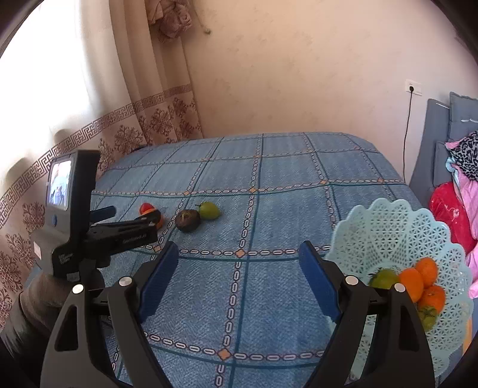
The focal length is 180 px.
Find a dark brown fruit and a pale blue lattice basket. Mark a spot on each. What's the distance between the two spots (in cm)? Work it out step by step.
Dark brown fruit: at (188, 220), depth ≈ 26.0 cm
Pale blue lattice basket: at (387, 235), depth ≈ 16.5 cm
Gap in the image plane ≈ 25.6 cm
Depth gap = 26.0 - 16.5 = 9.5 cm
Distance = √(gap in the image plane² + depth gap²) = √(25.6² + 9.5²) = 27.3 cm
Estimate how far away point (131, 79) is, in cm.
54.2
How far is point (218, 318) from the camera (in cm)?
16.2
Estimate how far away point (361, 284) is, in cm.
6.4
